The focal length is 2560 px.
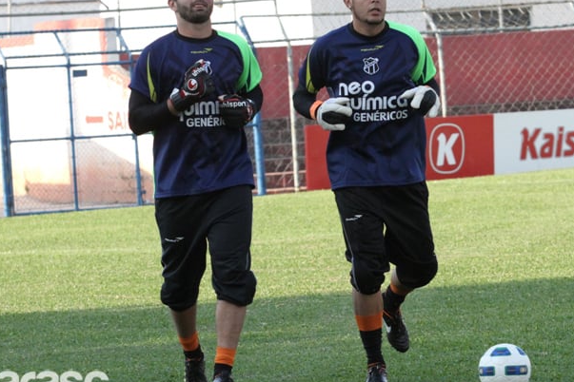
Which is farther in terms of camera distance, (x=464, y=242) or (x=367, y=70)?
(x=464, y=242)

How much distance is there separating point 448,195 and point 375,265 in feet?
76.9

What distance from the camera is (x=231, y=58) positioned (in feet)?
40.7

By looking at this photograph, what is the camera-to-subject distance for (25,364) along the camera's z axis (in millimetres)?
14056

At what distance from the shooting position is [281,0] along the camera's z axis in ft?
167

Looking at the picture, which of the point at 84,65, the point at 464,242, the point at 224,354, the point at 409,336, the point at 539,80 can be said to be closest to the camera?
the point at 224,354

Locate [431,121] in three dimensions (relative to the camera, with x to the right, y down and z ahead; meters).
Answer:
(2.33, -1.13, 41.16)

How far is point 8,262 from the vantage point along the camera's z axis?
26533mm

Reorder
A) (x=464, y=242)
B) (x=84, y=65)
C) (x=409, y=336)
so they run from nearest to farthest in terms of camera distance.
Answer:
(x=409, y=336) → (x=464, y=242) → (x=84, y=65)

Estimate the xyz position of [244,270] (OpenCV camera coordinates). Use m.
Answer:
(-0.20, 0.38, 12.09)

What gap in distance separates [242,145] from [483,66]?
114ft

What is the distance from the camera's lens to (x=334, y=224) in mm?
30793

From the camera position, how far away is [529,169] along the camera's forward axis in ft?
142

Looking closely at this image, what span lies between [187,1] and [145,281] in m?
10.1

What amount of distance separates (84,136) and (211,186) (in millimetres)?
30059

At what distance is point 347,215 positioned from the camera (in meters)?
12.7

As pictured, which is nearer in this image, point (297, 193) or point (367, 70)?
point (367, 70)

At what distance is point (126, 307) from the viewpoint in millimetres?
18952

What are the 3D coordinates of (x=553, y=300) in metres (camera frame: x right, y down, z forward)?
(1.80, 0.74, 17.26)

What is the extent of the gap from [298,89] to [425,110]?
3.40 feet

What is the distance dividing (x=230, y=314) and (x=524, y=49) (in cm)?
3560

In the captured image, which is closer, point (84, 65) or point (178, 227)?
point (178, 227)

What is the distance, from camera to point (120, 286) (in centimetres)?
2159
